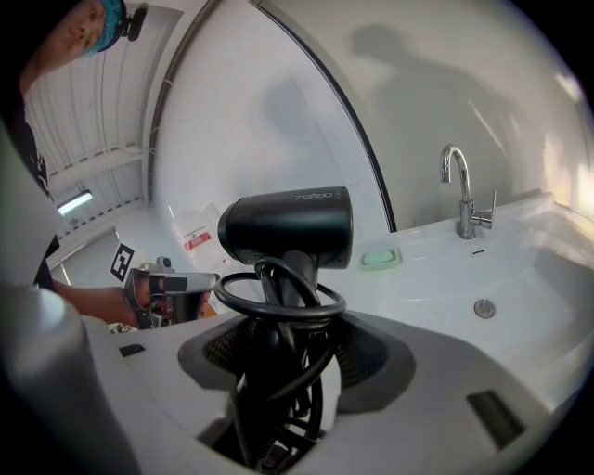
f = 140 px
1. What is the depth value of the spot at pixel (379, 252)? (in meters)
The spot at pixel (379, 252) sits about 0.406 m away.
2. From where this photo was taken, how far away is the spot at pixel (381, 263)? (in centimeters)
Roughly 37.0 cm from the viewpoint.
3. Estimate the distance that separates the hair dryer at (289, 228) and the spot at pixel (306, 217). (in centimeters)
Just about 1.6 cm.
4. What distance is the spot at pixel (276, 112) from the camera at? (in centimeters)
The spot at pixel (276, 112) sits about 43.3 cm away.
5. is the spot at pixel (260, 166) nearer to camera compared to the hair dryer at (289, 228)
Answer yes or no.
No.
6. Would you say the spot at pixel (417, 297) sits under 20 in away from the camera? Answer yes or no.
Yes.
